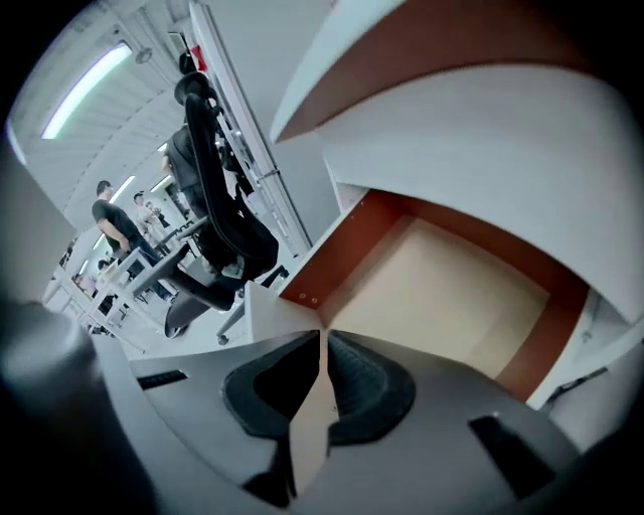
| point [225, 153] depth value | 0.795 m |
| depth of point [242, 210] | 0.566 m |
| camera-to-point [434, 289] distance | 0.187 m |
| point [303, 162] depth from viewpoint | 0.522 m |
